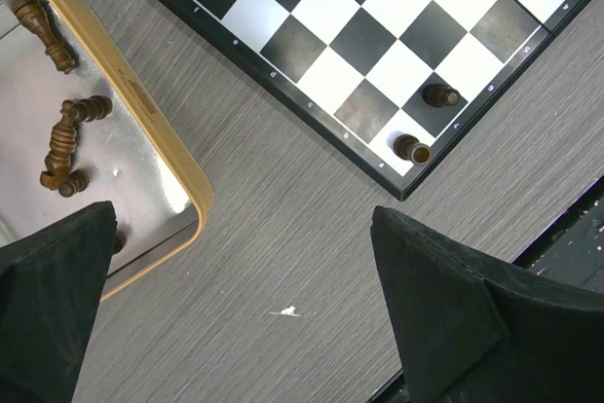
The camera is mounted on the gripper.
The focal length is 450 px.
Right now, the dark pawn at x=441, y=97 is 0.181 metres from the gripper tips.
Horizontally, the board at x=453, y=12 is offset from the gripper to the right.
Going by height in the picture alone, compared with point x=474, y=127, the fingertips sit lower.
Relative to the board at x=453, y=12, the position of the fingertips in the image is lower.
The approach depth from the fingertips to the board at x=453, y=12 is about 0.167 metres.
